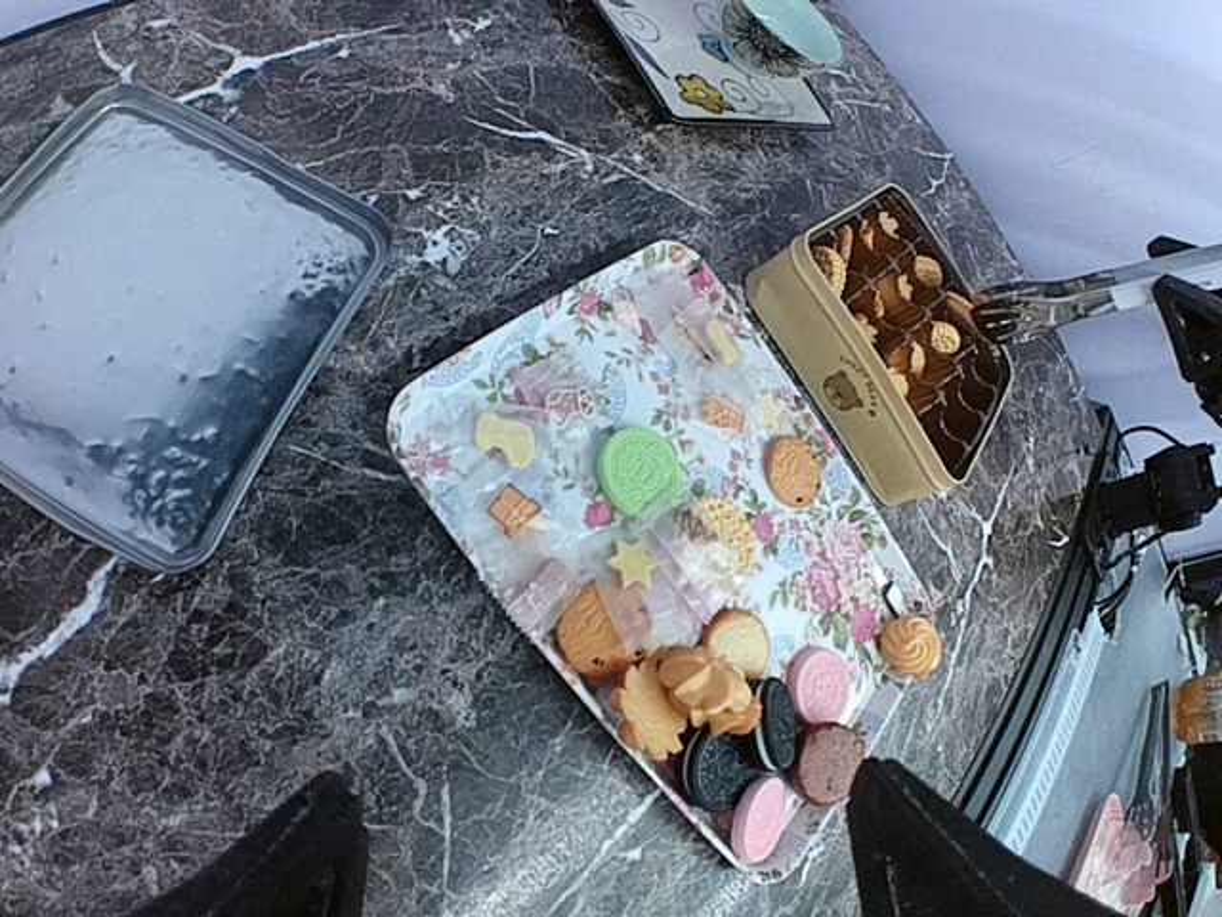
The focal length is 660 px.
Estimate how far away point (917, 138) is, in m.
0.635
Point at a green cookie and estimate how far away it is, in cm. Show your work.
Pixel: (638, 463)
Opposite edges: (620, 431), (654, 506)
Apparent size = √((654 - 620)² + (506 - 431)²) = 82 px
Actual size ≈ 3.8 cm
Depth = focal length × actual size / apparent size = 660 × 3.8 / 82 = 30.6 cm
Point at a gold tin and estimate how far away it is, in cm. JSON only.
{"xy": [913, 444], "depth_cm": 35.8}
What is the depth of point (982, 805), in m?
0.377
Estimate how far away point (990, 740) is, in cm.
39.9
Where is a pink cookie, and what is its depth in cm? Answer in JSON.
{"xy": [760, 816], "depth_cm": 27.3}
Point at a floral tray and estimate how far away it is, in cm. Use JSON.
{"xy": [833, 574], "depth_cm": 35.7}
